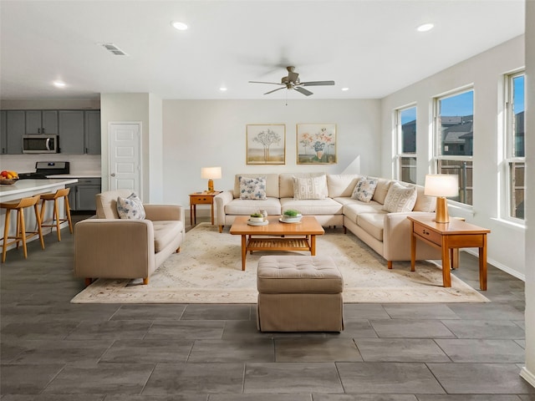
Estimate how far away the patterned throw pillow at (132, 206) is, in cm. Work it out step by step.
Endpoints: (116, 206), (143, 206)
True span ≈ 29.6 cm
Apparent span = 143 − 116 = 27 px
Focal length ≈ 370 px
Distance from the camera = focal length × true span / apparent span = 370 × 29.6 / 27 = 405.6 cm
